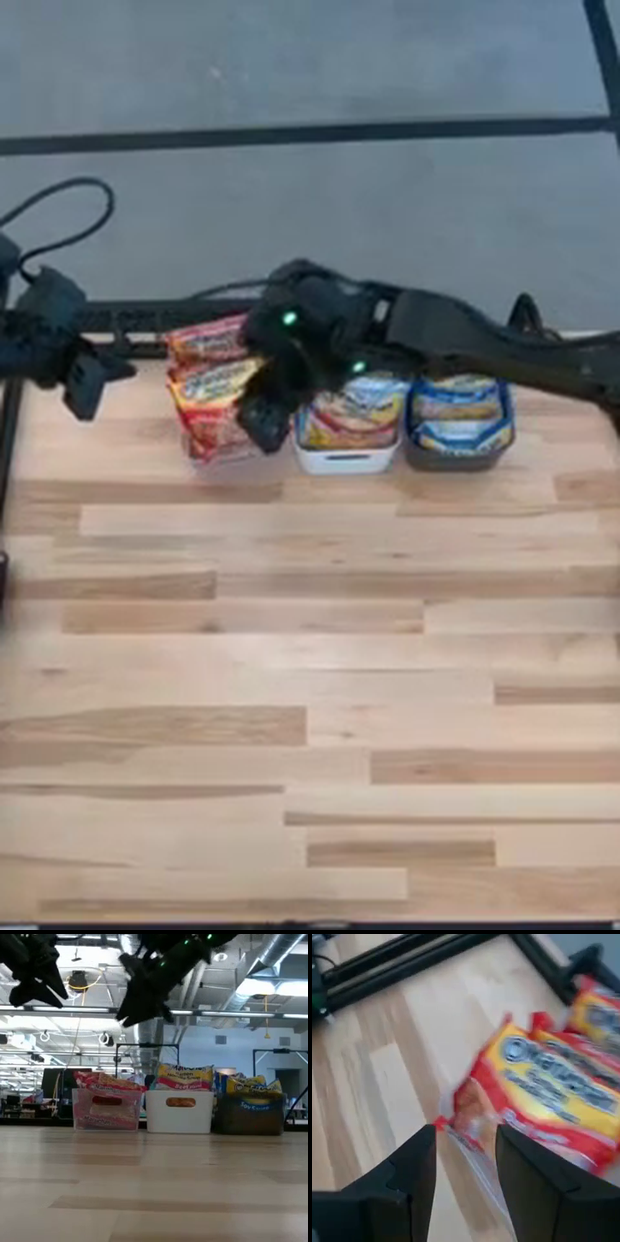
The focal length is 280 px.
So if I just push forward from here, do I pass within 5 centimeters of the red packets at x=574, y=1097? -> no
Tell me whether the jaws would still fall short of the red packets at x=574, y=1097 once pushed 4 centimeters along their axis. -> yes
